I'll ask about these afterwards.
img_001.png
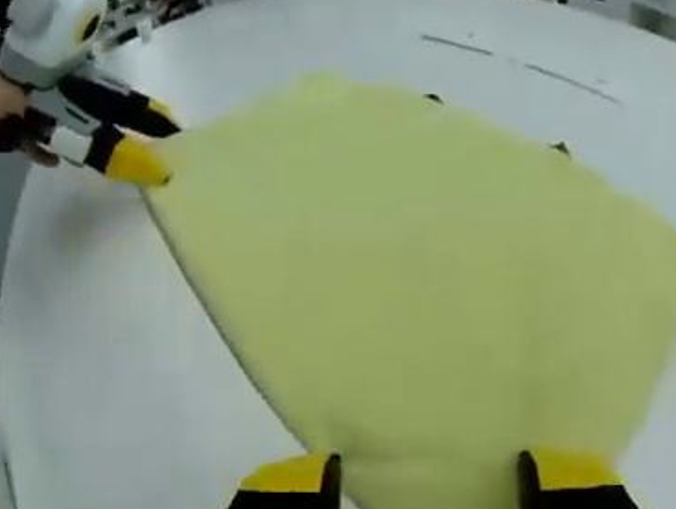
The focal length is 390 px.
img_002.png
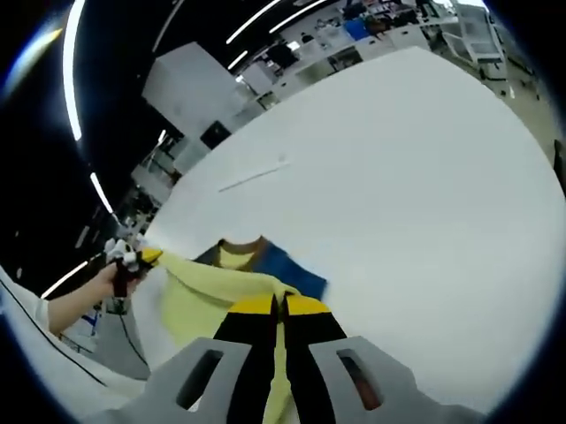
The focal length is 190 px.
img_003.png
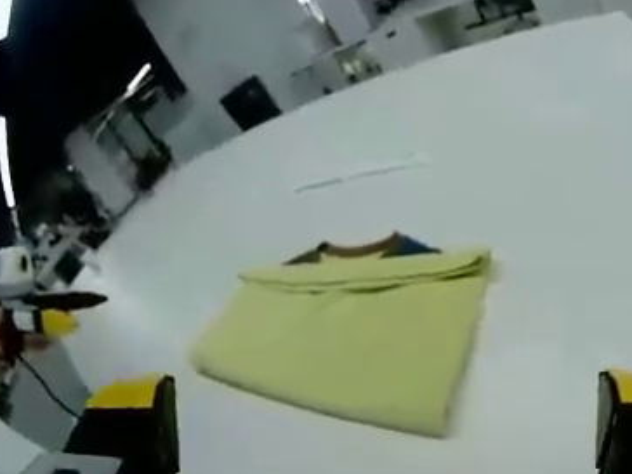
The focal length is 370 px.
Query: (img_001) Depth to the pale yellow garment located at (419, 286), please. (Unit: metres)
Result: 0.162 m
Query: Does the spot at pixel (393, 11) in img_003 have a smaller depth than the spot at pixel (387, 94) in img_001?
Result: no
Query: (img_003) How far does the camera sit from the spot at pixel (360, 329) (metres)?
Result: 0.365 m
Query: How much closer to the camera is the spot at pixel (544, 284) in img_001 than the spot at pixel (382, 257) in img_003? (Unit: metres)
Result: 0.280 m
